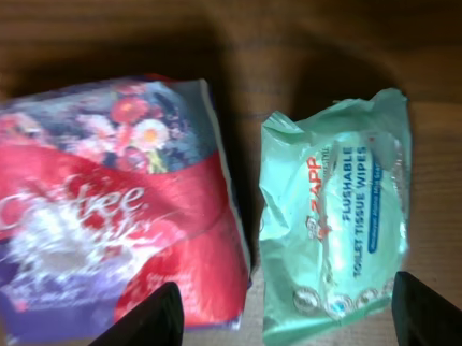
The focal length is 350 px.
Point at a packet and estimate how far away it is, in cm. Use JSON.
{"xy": [335, 172], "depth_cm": 14.5}
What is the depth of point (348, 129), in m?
0.15
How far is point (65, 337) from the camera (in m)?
0.17
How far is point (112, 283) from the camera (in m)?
0.16
